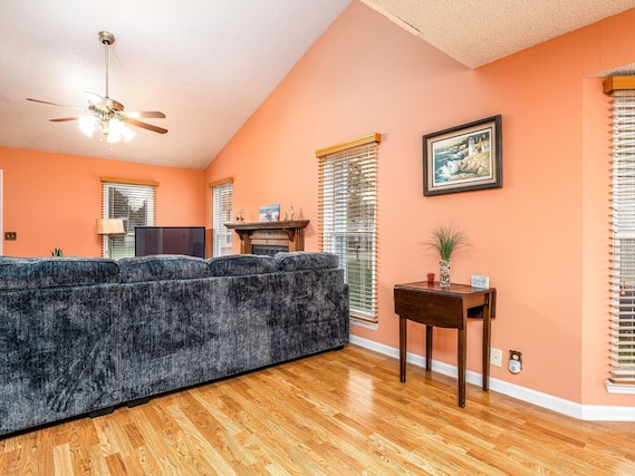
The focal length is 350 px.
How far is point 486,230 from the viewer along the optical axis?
8.44ft

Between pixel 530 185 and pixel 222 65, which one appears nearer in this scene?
pixel 530 185

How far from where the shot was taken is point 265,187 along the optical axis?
5.16 meters

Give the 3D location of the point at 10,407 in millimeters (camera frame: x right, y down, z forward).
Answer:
(-1639, 906, 1862)

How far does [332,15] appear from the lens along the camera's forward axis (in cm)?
398

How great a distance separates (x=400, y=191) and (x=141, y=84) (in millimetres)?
3551

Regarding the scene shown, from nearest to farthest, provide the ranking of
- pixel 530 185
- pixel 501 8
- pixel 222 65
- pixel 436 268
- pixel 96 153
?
pixel 501 8
pixel 530 185
pixel 436 268
pixel 222 65
pixel 96 153

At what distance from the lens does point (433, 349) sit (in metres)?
2.89

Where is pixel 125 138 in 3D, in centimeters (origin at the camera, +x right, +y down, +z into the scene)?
(-195, -101, 353)

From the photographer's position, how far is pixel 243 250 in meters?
5.35

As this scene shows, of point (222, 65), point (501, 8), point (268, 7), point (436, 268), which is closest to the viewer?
point (501, 8)

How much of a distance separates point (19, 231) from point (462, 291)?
5.99m

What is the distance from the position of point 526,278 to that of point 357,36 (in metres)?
2.93

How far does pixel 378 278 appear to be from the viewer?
3.41 metres

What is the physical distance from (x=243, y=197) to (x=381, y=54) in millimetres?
3121

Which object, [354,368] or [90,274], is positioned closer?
[90,274]

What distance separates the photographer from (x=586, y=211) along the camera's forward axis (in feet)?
6.98

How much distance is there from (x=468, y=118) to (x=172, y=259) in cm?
243

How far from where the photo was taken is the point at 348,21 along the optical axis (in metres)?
3.83

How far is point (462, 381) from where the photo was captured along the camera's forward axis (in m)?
2.24

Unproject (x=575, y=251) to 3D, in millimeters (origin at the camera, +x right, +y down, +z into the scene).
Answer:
(1597, 83, 2154)

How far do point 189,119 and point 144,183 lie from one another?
164cm
